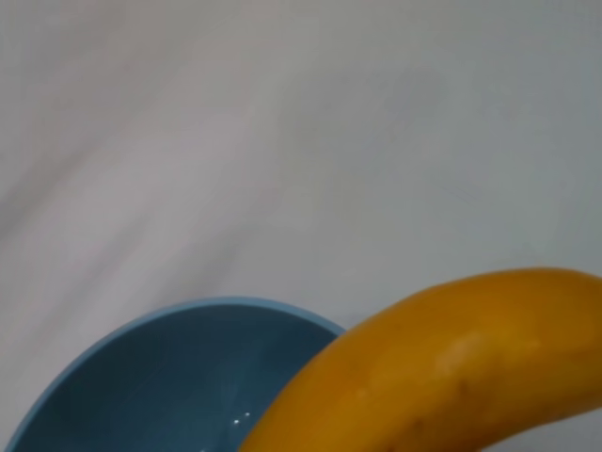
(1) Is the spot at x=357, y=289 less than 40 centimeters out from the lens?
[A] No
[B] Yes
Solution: B
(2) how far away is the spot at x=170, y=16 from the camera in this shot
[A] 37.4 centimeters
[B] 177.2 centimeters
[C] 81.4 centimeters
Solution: A
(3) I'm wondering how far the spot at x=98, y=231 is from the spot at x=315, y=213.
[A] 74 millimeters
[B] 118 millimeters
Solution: B
